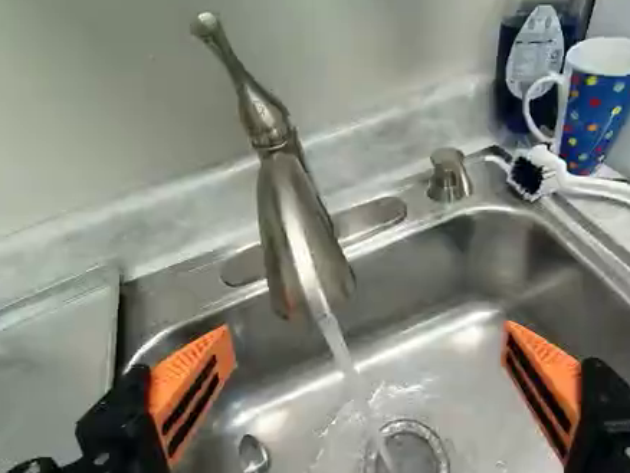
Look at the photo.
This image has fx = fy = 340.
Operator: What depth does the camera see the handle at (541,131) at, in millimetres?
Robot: 417
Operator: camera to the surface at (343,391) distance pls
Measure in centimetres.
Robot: 50.9
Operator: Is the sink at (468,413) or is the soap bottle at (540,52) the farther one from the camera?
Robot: sink
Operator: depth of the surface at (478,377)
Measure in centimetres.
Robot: 46.9
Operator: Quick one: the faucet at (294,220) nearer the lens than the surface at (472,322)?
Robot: Yes.
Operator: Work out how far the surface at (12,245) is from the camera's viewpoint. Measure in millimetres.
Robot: 465
